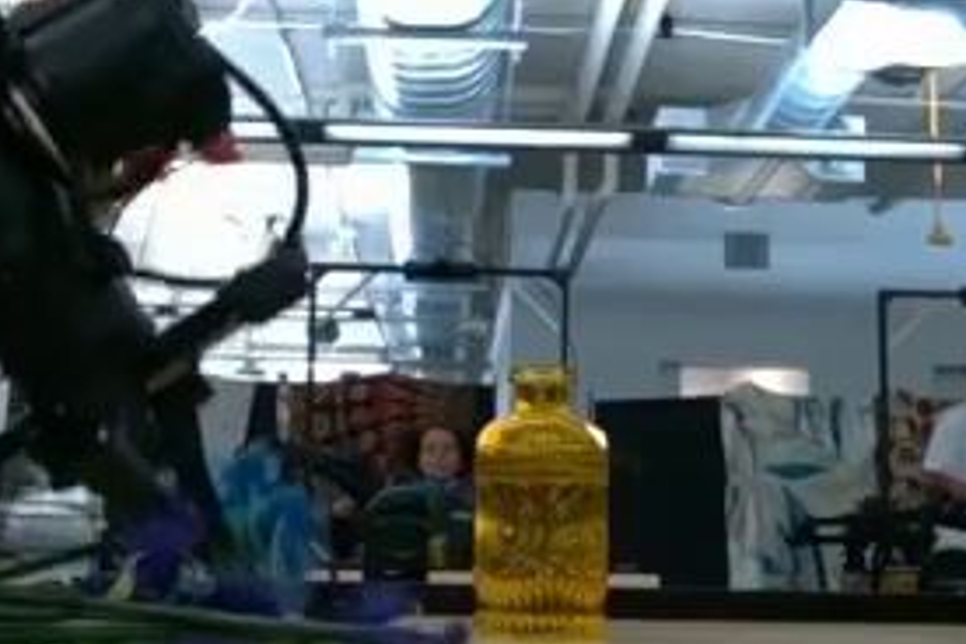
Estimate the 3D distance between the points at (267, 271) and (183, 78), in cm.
7.9
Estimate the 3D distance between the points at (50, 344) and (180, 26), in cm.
12.9
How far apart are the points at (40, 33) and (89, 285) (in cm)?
9.5
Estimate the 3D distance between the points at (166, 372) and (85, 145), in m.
0.093
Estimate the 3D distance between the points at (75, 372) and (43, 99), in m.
0.102
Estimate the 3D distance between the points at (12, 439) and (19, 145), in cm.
11.3
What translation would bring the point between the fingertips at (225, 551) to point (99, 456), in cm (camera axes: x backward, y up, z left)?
4.9, 4.1, 3.8
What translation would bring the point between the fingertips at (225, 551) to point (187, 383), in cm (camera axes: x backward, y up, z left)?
3.1, 7.0, 0.9
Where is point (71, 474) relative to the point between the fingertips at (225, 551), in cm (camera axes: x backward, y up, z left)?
5.0, 3.4, 4.8
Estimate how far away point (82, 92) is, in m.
0.421
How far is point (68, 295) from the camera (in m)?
0.427
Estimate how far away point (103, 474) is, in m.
0.441
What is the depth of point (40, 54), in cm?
41.9
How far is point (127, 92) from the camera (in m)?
0.427
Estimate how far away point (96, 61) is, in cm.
42.1
